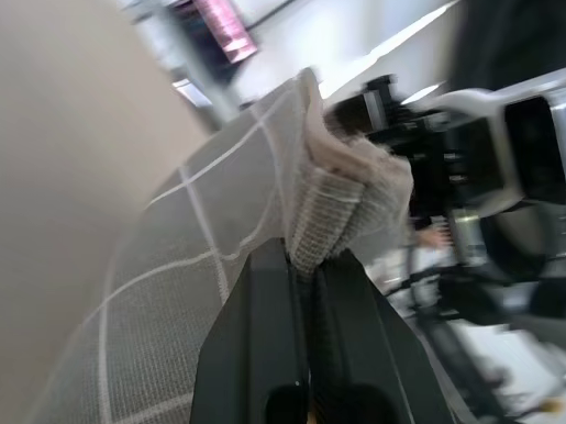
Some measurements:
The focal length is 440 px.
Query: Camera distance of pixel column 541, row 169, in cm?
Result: 16.6 cm
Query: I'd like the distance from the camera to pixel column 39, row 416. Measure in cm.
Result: 9.8 cm
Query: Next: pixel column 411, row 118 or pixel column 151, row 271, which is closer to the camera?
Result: pixel column 151, row 271
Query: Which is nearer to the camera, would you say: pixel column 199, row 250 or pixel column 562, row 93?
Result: pixel column 199, row 250
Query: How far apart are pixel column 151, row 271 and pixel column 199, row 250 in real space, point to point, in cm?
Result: 1.5 cm
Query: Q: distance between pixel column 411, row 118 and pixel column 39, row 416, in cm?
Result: 18.6 cm
